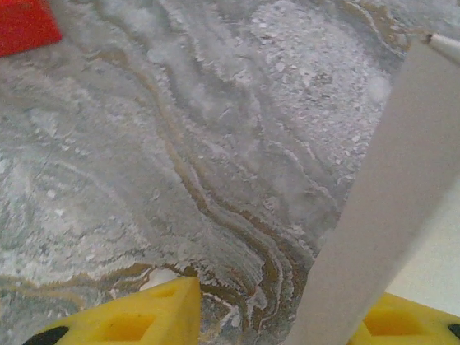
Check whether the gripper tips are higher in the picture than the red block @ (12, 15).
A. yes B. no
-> B
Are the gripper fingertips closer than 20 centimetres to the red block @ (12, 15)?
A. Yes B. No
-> A
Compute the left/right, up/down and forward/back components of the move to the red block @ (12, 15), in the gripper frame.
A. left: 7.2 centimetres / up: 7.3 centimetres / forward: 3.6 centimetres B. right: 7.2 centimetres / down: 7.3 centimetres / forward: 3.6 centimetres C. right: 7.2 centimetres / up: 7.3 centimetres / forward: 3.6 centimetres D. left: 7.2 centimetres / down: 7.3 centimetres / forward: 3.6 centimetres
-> A
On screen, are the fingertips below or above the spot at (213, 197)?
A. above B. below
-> B
